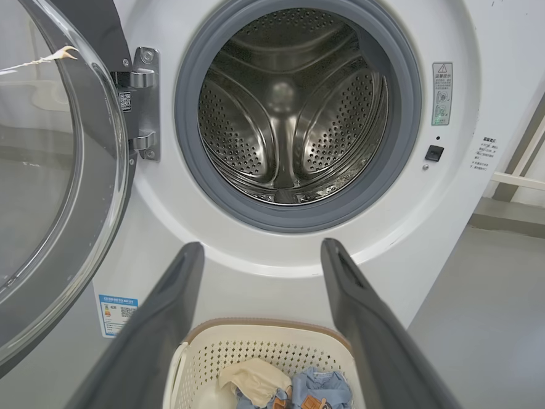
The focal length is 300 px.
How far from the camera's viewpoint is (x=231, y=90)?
632 millimetres

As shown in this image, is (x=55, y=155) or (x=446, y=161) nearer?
(x=55, y=155)

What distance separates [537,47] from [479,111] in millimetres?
88

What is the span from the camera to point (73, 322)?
1.812 feet

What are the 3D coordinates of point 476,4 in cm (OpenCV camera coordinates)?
(21.7, -21.3, 30.8)

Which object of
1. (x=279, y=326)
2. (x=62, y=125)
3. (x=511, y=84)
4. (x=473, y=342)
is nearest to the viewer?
(x=62, y=125)

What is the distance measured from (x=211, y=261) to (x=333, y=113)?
0.407 m

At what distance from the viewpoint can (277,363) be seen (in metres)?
0.517

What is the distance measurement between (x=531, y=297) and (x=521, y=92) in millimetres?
831

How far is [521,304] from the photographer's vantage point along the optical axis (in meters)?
0.867

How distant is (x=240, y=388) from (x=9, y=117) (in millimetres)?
445

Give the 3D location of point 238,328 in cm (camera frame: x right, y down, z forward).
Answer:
(-5.5, 19.5, 48.9)

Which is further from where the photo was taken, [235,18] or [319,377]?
[319,377]

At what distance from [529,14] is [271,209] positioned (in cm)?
38.4

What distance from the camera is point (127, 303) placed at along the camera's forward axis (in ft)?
1.654

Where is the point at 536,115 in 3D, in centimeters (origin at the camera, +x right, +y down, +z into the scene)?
(99.3, -33.7, 111.3)

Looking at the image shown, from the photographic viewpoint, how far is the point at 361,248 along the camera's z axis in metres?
0.476

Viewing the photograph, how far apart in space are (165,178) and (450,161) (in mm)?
385

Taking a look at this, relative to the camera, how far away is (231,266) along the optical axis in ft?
1.556

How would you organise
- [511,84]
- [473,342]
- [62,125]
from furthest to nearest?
[473,342] > [511,84] > [62,125]

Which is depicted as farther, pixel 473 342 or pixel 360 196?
pixel 473 342

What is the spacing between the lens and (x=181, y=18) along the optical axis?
316mm

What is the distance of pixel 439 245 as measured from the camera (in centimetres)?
46.2
